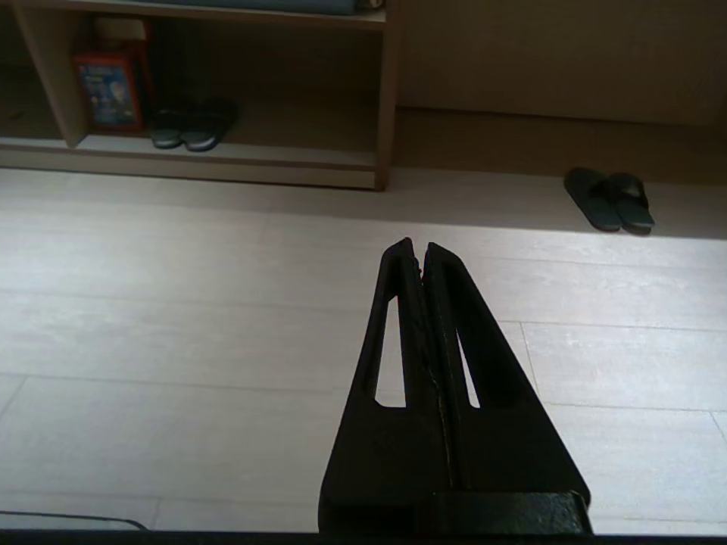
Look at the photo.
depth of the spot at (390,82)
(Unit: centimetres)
113.6
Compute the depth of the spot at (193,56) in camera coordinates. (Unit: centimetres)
159.2
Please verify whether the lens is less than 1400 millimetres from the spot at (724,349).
Yes
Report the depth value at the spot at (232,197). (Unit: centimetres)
128.0
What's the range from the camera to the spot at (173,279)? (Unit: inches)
41.5
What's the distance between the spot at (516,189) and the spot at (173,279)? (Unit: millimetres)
923
